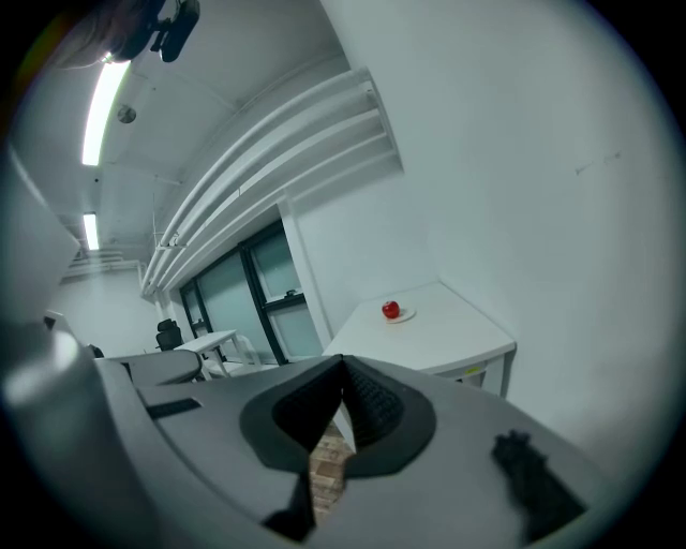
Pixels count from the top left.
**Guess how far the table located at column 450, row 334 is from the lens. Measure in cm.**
42.1cm

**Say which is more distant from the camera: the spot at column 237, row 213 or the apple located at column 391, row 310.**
the spot at column 237, row 213

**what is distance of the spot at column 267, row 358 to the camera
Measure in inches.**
81.3in

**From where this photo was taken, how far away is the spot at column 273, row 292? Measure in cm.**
186.1cm

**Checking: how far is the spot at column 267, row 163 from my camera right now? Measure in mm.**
1008mm

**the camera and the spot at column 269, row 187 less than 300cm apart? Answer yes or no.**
yes

